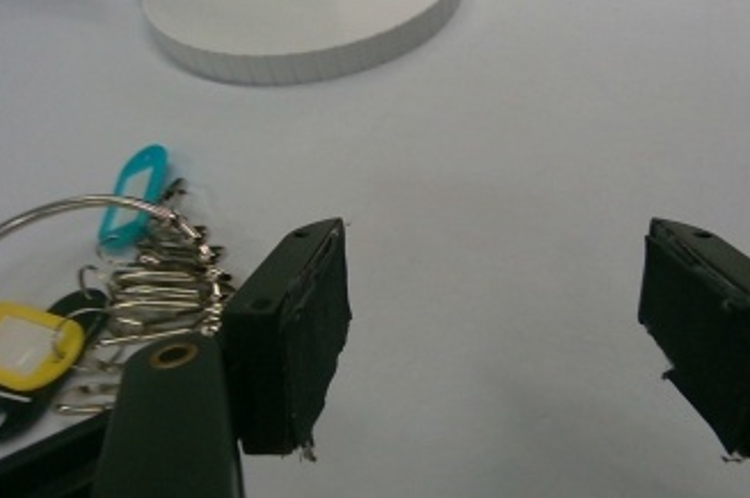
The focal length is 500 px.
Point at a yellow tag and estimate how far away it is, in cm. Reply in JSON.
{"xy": [24, 341], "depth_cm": 14.7}
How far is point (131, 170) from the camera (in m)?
0.194
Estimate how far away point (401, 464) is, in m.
0.132
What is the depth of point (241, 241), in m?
0.176
